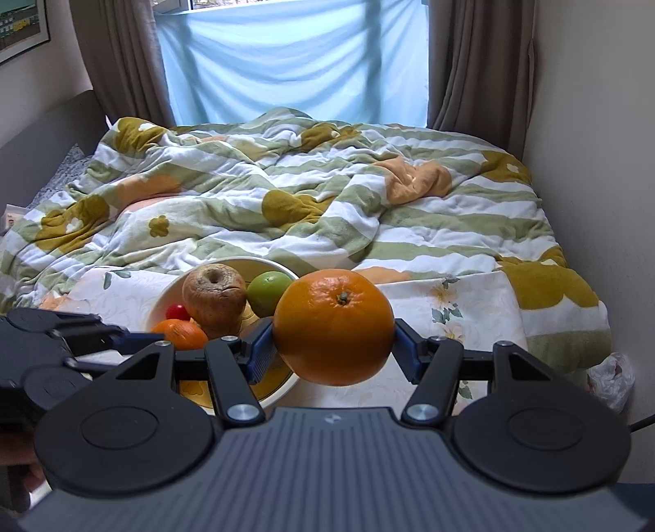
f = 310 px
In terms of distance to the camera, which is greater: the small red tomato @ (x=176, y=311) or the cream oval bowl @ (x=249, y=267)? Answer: Farther: the cream oval bowl
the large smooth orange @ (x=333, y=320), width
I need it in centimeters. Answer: Looks like 4.8cm.
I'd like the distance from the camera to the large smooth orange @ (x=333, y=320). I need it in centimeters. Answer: Close to 11.1cm.
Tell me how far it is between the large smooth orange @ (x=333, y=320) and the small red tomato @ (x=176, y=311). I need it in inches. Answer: About 9.9in.
